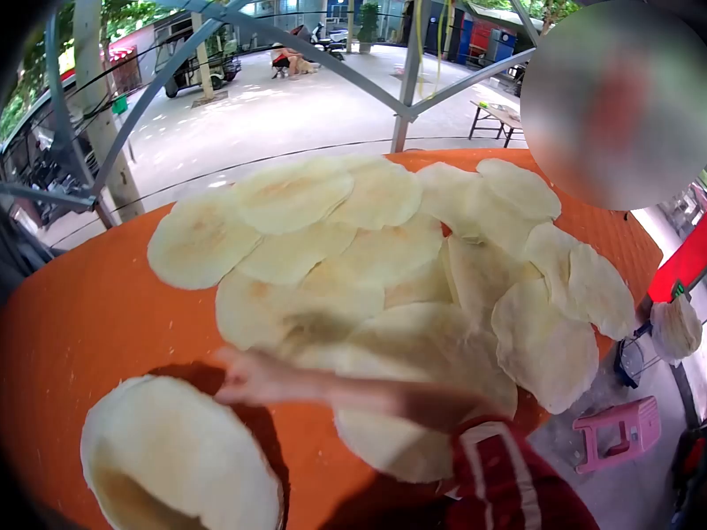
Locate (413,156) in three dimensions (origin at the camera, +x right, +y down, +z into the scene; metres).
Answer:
(0.223, -0.416, 0.966)

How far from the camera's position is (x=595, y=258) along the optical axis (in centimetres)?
72.8

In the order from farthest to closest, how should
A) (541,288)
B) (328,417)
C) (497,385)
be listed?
1. (541,288)
2. (497,385)
3. (328,417)

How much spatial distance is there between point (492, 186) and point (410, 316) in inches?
25.57

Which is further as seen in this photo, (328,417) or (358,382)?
(328,417)

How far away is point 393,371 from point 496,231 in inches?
21.13

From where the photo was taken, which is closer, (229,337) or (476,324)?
(229,337)

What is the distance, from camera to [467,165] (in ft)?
3.184

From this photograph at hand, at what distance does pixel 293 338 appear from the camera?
0.519 m

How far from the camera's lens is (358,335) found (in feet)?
1.753

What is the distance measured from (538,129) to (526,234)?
0.372 meters

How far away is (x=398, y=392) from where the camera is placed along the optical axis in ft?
0.870

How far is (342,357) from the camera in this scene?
500 millimetres

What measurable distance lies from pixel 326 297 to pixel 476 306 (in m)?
0.347

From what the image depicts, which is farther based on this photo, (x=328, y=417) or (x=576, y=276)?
(x=576, y=276)

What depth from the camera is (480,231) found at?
29.11 inches

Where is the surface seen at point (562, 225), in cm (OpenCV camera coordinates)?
(81.9, -16.2, 82.9)

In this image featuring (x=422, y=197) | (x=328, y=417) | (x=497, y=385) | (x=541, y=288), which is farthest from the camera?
(x=422, y=197)

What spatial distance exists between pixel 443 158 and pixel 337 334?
83.4cm

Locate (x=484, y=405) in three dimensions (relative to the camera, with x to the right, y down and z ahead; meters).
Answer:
(0.146, 0.161, 0.253)

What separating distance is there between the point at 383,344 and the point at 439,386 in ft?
0.853

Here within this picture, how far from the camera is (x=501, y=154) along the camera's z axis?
1105 mm

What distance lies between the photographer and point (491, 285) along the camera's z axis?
24.85 inches
